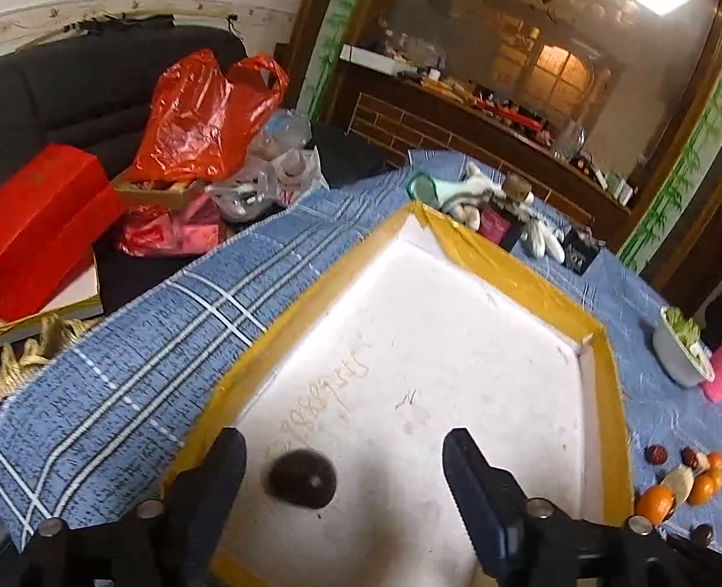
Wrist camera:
Q: Point (528, 261) closer than 0.3 m to the lens? (yes/no)
A: no
Q: Do you have the white tray in sight? (yes/no)
A: yes
Q: How distant is point (584, 119) from point (557, 247) in meters?
A: Estimated: 1.084 m.
